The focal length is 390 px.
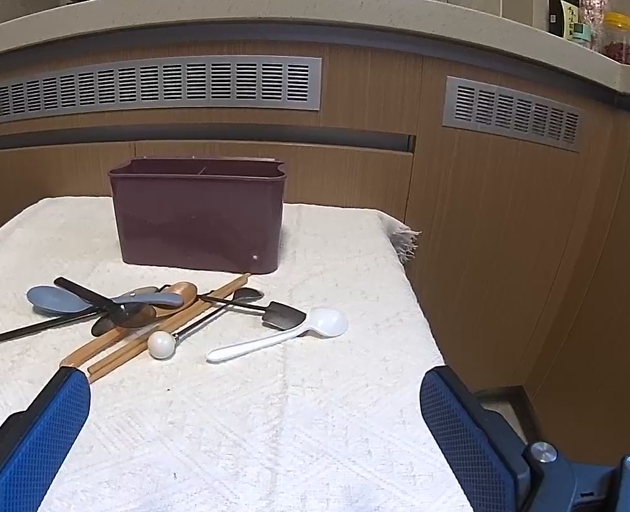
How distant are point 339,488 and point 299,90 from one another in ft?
1.66

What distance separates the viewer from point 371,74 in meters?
0.53

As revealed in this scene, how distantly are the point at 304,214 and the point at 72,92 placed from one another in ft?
1.41

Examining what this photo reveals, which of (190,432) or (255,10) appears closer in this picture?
(190,432)

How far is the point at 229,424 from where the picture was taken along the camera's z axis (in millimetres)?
240

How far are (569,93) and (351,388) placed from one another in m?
0.62

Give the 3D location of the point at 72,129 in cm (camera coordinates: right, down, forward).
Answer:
(-39.9, -21.6, 54.0)

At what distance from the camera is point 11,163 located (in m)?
0.55

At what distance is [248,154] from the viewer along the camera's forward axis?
0.58 m

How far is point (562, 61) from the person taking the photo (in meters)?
0.49

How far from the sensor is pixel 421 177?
23.81 inches

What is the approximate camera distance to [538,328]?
2.498 feet

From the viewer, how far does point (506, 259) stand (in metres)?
0.68

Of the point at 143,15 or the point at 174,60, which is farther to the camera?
the point at 174,60

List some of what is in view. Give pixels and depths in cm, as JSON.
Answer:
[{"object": "white spoon", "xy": [277, 336], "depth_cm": 32.1}]

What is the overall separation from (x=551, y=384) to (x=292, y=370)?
750mm

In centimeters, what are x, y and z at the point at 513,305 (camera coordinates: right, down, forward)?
(41.2, 10.1, 73.0)

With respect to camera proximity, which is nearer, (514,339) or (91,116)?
(91,116)
